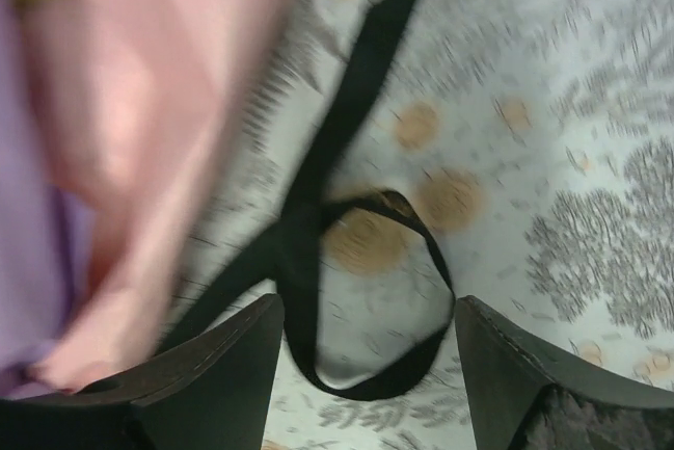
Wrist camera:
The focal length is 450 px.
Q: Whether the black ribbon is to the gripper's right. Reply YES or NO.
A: NO
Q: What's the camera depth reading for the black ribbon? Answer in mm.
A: 229 millimeters or so.
